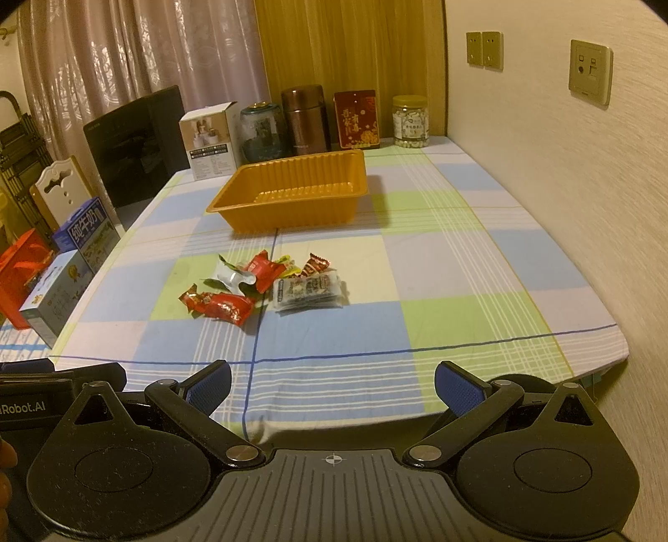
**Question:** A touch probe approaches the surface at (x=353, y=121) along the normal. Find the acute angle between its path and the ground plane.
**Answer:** 1°

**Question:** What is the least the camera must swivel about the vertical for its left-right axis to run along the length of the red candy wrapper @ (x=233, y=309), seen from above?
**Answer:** 22°

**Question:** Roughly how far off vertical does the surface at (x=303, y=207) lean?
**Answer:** 21°

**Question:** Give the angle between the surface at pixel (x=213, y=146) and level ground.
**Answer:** 90°

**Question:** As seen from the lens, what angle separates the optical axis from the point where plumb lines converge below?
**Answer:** 50°

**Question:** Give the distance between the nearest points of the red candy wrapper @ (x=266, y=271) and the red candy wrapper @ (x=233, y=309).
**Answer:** 2.1 centimetres

